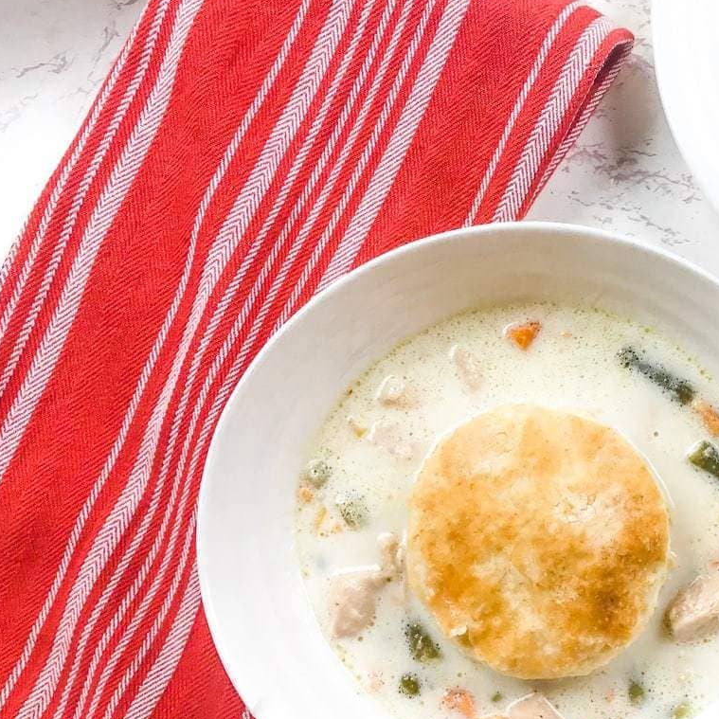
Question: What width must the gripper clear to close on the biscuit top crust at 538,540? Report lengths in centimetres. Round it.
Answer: Around 7 cm, I'd say.

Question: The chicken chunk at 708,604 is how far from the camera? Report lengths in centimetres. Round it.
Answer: Around 40 cm.

